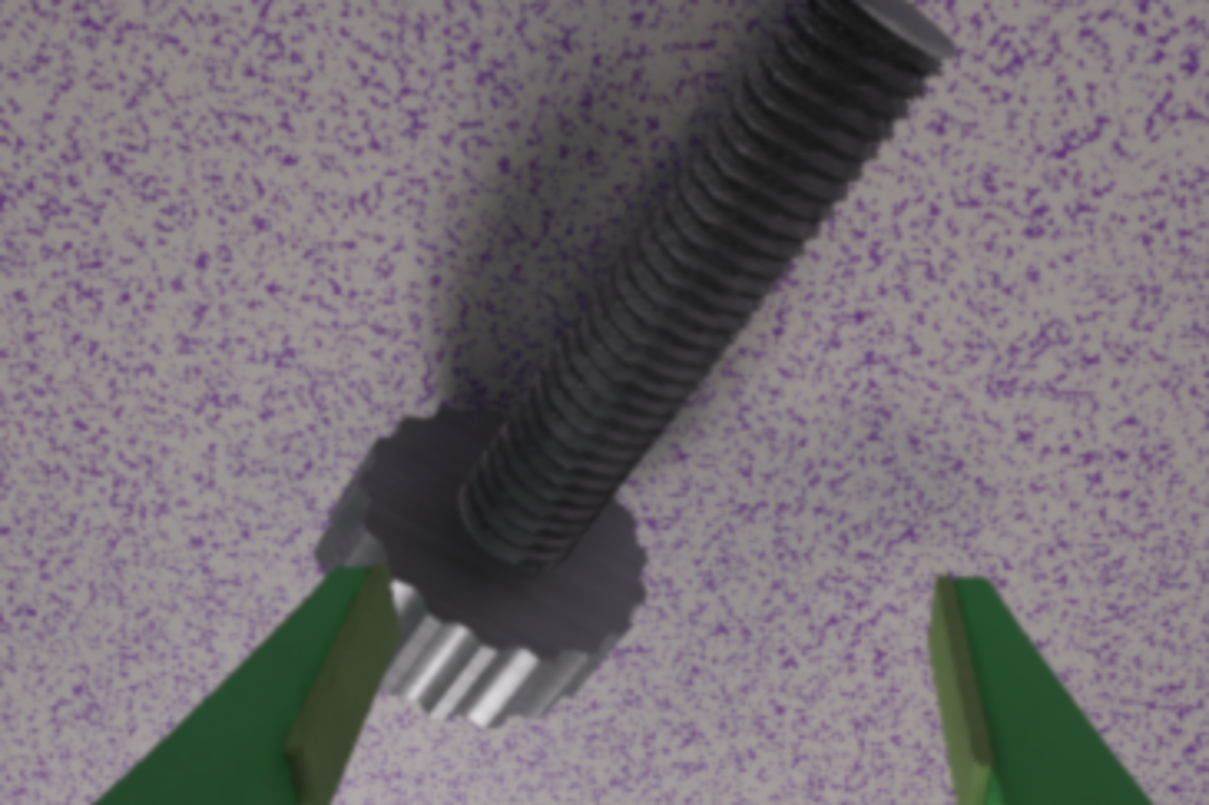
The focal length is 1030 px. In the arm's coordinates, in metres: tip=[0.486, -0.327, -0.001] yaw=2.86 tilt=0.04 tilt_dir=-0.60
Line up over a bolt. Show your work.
Bolt: pixel (621, 379)
Spot straight below the gripper: (706, 356)
Offset right in the image ≈ -0.008 m
Offset up in the image ≈ 0.015 m, ignoring height (the point only appears below the landing spot because of the viewpoint)
Image right, in the arm's axes = (cos(yaw), sin(yaw)) = (cos(2.86), sin(2.86)) = (-0.961, 0.278)
Image up, in the arm's axes = (-sin(yaw), cos(yaw)) = (-0.278, -0.961)
Move = offset right × image right + offset up × image up = -0.008 × (-0.961, 0.278) + 0.015 × (-0.278, -0.961) = (0.004, -0.017) m
Goal = tip + move = (0.486, -0.327) + (0.004, -0.017) = (0.490, -0.344) m
Length of the move = √(0.004² + (-0.017)²) = 0.017 m
Lined up already (within 0.02 m)? 0.017 < 0.02, so yes
